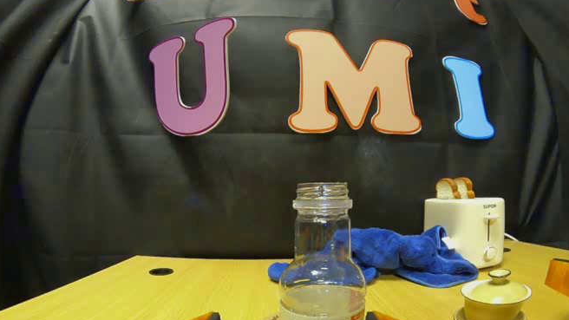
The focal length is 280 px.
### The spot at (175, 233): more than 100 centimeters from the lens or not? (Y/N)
N.

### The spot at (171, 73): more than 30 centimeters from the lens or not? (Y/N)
Y.

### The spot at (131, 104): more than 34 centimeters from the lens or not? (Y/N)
Y.

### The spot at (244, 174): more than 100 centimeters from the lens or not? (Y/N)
N.

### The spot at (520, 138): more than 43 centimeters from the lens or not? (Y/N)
Y.

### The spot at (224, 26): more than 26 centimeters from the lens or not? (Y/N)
Y.

